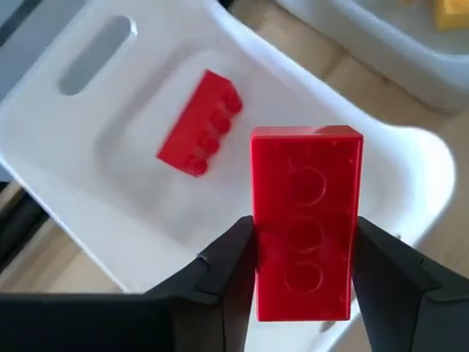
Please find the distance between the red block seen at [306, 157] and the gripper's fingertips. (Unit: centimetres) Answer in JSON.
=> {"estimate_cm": 3}
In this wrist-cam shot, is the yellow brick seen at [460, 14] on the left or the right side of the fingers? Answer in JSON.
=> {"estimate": "right"}
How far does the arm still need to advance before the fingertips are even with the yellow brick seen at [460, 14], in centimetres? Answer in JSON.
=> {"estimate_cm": 13}
